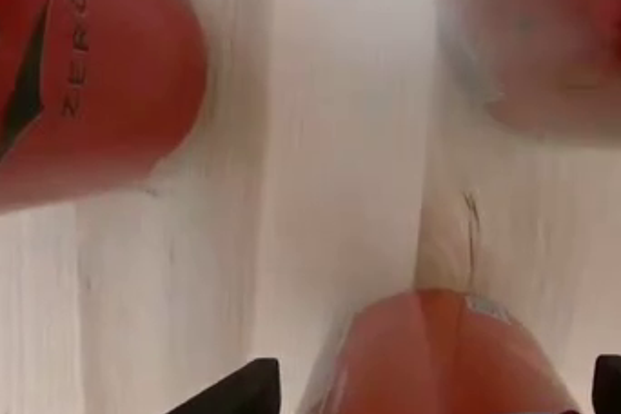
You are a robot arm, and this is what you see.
Q: Sideways distance, fingertips to the can at (11, 59)?
1) left 5.9 cm
2) right 5.9 cm
A: 1
Q: How far up or down in the gripper frame must the TCP shift to be aligned with the can at (11, 59)?
1) up 5.5 cm
2) down 5.5 cm
A: 1
